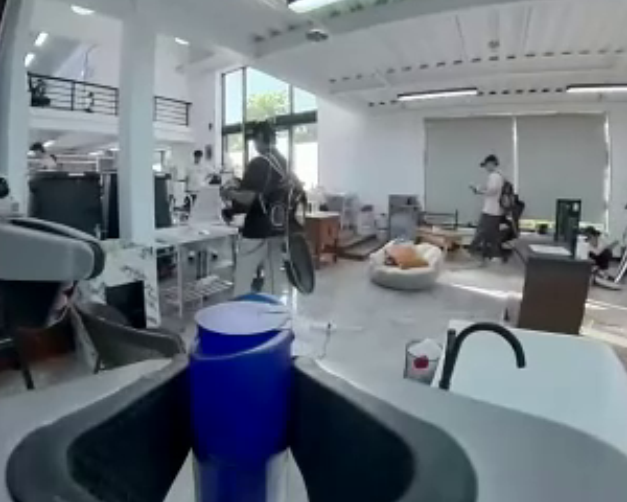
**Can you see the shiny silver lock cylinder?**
No

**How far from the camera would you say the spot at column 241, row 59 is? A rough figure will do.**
It's about 3.2 meters away.

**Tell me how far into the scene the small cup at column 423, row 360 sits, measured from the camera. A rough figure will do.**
It's about 1.9 meters away.

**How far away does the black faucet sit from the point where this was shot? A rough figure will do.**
About 0.8 meters from the camera.

